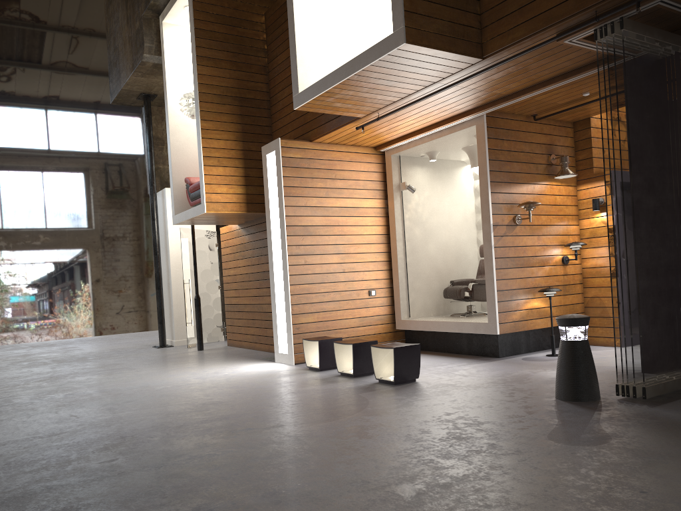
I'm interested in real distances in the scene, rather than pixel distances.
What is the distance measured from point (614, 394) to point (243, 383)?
3843 mm

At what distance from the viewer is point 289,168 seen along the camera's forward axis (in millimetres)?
8035

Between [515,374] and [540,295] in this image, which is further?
[540,295]

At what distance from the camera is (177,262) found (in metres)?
12.0

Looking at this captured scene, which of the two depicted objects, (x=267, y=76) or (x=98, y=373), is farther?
(x=267, y=76)

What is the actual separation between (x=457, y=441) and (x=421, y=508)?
45.0 inches

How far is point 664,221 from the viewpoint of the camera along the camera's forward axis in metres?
4.79

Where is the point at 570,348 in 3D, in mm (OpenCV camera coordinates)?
(1881, 522, 4807)

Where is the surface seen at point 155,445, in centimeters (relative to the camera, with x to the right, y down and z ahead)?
(-132, 115, 421)

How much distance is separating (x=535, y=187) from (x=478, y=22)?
2.77m

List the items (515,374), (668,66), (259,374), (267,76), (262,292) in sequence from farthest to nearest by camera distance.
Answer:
(262,292)
(267,76)
(259,374)
(515,374)
(668,66)

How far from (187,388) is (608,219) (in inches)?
181

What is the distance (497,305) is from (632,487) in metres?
4.43

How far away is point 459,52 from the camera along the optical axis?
5312 mm

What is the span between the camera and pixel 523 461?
3.35 metres

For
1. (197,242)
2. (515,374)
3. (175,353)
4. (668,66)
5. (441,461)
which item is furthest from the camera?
(197,242)

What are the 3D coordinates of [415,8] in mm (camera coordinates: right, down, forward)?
(649, -2371, 5064)

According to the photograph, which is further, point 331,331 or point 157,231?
point 157,231

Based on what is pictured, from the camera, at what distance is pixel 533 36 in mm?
5009

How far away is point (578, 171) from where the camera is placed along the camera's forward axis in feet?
26.5

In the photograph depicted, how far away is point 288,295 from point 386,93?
3.02 m

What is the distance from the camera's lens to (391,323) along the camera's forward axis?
890cm

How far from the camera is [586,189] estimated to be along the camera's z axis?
801cm
